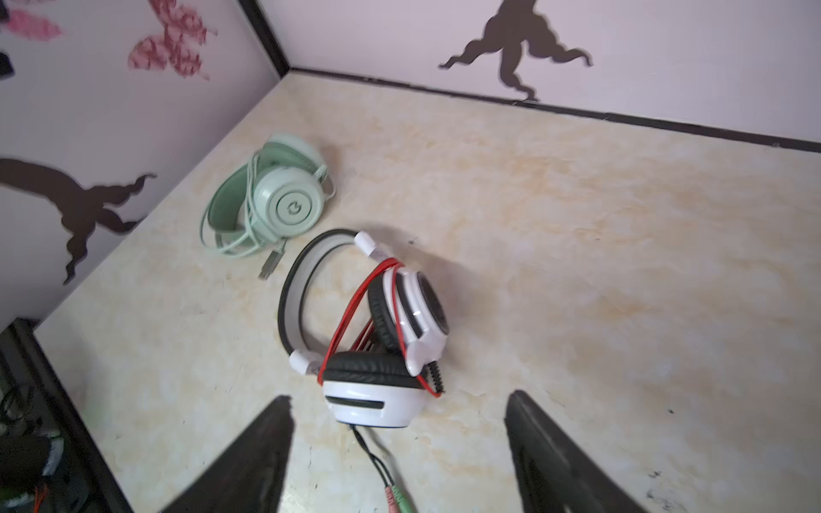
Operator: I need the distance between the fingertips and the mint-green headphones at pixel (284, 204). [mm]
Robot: 364 mm
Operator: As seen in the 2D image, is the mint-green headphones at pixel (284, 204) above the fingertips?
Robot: yes
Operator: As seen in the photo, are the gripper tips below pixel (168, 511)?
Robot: no
